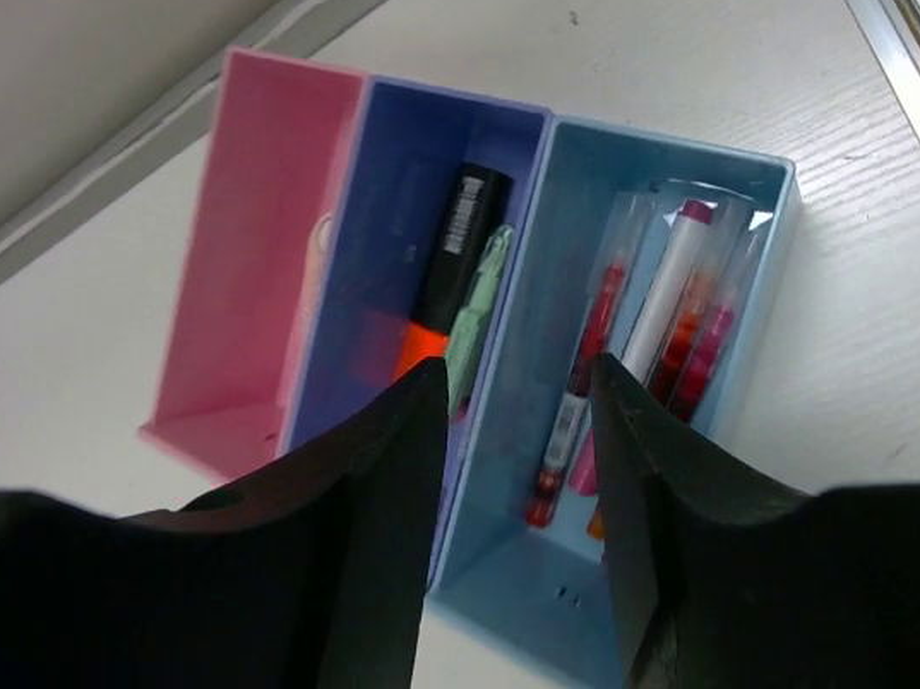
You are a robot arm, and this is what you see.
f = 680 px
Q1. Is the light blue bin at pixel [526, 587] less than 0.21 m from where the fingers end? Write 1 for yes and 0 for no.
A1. 1

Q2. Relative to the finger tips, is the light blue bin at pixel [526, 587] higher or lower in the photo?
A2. lower

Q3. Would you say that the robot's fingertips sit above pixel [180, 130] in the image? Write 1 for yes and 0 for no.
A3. 0

